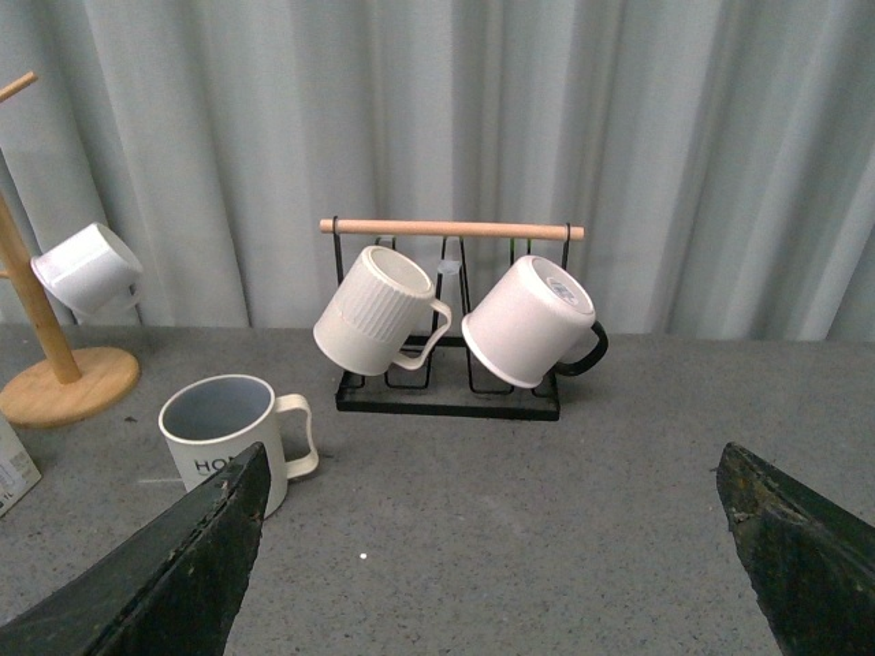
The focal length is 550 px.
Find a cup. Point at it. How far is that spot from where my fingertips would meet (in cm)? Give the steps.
Where the fingertips would meet: pixel (481, 456), depth ~ 10.0 cm
Cup: pixel (216, 416), depth ~ 44.2 cm
Ahead = object depth - fingertip depth = 44.2 - 10.0 = 34.2 cm
Right of the fingertips ~ -18.8 cm
Down from the fingertips ~ 4.4 cm
Distance = sqrt(ahead**2 + right**2 + down**2) = sqrt(34.2**2 + (-18.8)**2 + 4.4**2) = 39.3 cm
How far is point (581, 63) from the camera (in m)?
0.55
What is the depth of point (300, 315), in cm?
70.5
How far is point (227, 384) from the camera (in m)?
0.44
